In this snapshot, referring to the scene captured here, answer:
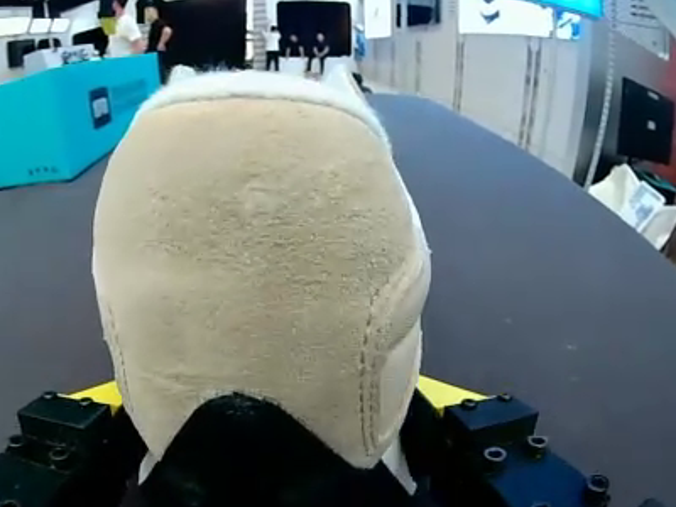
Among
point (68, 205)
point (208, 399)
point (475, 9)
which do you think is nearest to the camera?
point (208, 399)

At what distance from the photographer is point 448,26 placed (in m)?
4.366

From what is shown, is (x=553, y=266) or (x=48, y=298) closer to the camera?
(x=48, y=298)

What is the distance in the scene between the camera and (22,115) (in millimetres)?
269

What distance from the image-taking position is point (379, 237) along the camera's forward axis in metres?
0.062

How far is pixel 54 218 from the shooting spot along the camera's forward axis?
0.817ft

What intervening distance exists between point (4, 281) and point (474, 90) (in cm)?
501.9

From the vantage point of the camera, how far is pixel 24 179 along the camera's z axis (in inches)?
12.26

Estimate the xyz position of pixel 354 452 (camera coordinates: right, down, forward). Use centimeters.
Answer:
(0.5, 4.0, 6.5)

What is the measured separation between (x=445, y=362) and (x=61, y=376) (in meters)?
0.180

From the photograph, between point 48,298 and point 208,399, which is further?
point 48,298

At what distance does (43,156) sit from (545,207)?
1.846ft

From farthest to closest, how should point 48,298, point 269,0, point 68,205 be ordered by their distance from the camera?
point 269,0, point 68,205, point 48,298

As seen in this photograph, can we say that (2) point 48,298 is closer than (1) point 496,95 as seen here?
Yes

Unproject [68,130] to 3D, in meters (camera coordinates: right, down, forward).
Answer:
(-0.307, -0.144, 0.310)

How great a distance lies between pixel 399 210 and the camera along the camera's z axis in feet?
0.210

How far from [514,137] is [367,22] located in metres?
4.241

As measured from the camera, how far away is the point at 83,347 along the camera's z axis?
0.140 metres

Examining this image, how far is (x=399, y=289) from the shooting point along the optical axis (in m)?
0.064

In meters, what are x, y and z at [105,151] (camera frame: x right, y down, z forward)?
(-0.316, -0.142, 0.403)

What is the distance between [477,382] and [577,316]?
0.317ft

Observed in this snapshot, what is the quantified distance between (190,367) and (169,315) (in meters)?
0.010

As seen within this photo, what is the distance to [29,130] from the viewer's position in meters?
0.282
